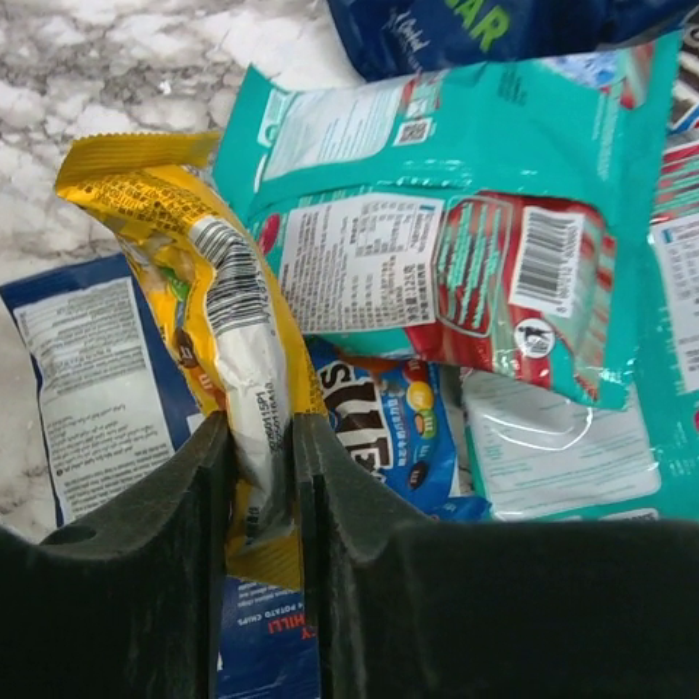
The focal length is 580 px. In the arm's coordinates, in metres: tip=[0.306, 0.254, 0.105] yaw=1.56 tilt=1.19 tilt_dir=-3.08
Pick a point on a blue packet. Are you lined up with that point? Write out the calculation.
Blue packet: pixel (118, 408)
Where the gripper would land, going straight down: (264, 422)
Error right in the image ≈ -0.074 m
Error up in the image ≈ 0.020 m
Image right, in the arm's axes = (cos(yaw), sin(yaw)) = (cos(1.56), sin(1.56)) = (0.011, 1.000)
Image up, in the arm's axes = (-sin(yaw), cos(yaw)) = (-1.000, 0.011)
Move = error right · image right + error up · image up = -0.074 · (0.011, 1.000) + 0.020 · (-1.000, 0.011) = (-0.021, -0.074) m
Goal = tip + move = (0.306, 0.254) + (-0.021, -0.074) = (0.285, 0.180) m
Length of the move = √((-0.021)² + (-0.074)²) = 0.077 m
Lined up (within 0.02 m)? 0.077 ≥ 0.02, so no
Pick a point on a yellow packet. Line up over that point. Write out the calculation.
Yellow packet: pixel (224, 321)
Where the gripper would land, going straight down: (264, 422)
Error right in the image ≈ -0.006 m
Error up in the image ≈ 0.022 m
Image right, in the arm's axes = (cos(yaw), sin(yaw)) = (cos(1.56), sin(1.56)) = (0.011, 1.000)
Image up, in the arm's axes = (-sin(yaw), cos(yaw)) = (-1.000, 0.011)
Move = error right · image right + error up · image up = -0.006 · (0.011, 1.000) + 0.022 · (-1.000, 0.011) = (-0.022, -0.006) m
Goal = tip + move = (0.306, 0.254) + (-0.022, -0.006) = (0.284, 0.248) m
Length of the move = √((-0.022)² + (-0.006)²) = 0.023 m
Already lined up (within 0.02 m)? 0.023 ≥ 0.02, so no
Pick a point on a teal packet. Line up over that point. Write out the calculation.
Teal packet: pixel (428, 232)
Where the gripper would land, going straight down: (264, 422)
Error right in the image ≈ 0.048 m
Error up in the image ≈ 0.063 m
Image right, in the arm's axes = (cos(yaw), sin(yaw)) = (cos(1.56), sin(1.56)) = (0.011, 1.000)
Image up, in the arm's axes = (-sin(yaw), cos(yaw)) = (-1.000, 0.011)
Move = error right · image right + error up · image up = 0.048 · (0.011, 1.000) + 0.063 · (-1.000, 0.011) = (-0.062, 0.049) m
Goal = tip + move = (0.306, 0.254) + (-0.062, 0.049) = (0.244, 0.303) m
Length of the move = √((-0.062)² + 0.049²) = 0.079 m
Already lined up (within 0.02 m)? 0.079 ≥ 0.02, so no
